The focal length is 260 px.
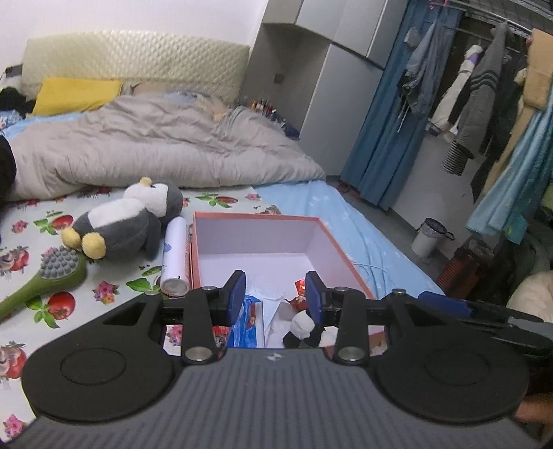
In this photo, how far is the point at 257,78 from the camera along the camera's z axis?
1.988 m

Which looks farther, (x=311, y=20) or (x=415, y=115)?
(x=311, y=20)

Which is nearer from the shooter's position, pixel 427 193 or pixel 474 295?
pixel 474 295

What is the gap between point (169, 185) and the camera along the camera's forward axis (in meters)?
0.600

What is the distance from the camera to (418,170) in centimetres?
211.9

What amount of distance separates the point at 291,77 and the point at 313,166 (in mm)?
1323

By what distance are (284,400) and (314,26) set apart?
198.5 centimetres

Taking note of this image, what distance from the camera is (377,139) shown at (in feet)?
7.518

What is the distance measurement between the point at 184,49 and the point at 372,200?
211.5cm

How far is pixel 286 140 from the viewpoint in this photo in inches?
50.25

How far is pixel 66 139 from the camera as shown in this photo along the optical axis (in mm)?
697

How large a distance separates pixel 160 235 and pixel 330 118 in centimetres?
191.1

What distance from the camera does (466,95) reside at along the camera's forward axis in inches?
43.77

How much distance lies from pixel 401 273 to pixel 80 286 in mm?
862

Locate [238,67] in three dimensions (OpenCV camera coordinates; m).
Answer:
(-0.296, -1.211, 1.829)

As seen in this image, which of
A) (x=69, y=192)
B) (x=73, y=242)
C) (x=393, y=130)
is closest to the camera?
(x=73, y=242)

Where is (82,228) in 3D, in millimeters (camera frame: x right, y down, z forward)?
(-401, 22, 427)

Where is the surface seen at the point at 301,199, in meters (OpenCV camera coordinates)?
(0.095, -0.067, 0.948)

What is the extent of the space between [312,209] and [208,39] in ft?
5.254

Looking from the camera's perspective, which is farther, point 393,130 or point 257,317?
point 393,130

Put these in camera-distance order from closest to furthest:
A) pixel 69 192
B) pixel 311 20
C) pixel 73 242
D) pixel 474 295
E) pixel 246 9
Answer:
1. pixel 73 242
2. pixel 69 192
3. pixel 474 295
4. pixel 311 20
5. pixel 246 9

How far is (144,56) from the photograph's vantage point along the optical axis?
141.3 centimetres

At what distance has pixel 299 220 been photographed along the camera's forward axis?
0.624m
